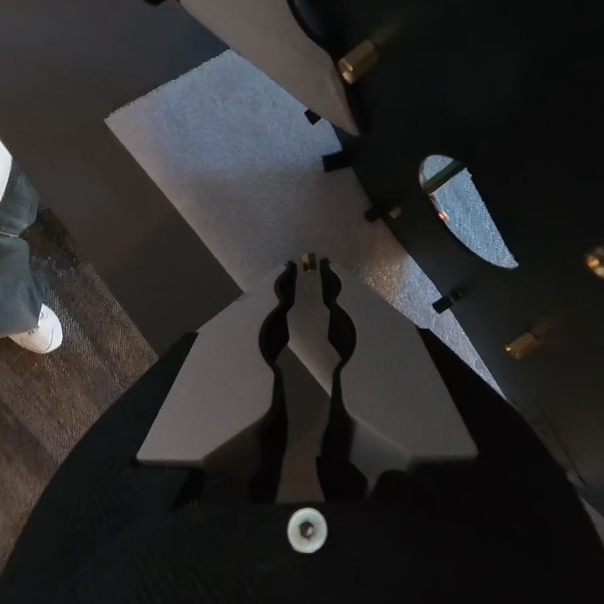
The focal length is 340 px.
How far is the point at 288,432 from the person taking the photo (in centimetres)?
15.9

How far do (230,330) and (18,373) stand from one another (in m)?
1.224

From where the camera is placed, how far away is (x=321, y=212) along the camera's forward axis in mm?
160

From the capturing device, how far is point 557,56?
0.145ft

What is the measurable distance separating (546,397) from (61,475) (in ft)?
0.532

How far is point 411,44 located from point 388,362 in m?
0.070

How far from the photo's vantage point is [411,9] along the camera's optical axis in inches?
2.43

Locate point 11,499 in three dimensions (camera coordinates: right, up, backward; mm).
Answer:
(-837, -567, -1015)

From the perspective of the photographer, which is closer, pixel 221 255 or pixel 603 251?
pixel 603 251

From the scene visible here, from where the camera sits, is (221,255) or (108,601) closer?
(108,601)

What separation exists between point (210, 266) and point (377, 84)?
0.093 metres

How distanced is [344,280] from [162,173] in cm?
8.7

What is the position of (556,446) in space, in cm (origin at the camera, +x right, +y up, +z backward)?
(13.1, -7.4, -17.1)

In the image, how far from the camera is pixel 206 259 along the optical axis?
145mm

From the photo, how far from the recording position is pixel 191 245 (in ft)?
0.469

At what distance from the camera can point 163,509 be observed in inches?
2.27

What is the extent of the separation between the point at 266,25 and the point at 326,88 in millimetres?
23

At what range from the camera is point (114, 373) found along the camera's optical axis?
1083 mm

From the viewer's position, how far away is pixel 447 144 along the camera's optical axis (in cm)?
8.0

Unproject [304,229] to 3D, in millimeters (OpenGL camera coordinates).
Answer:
(1, 34, -158)
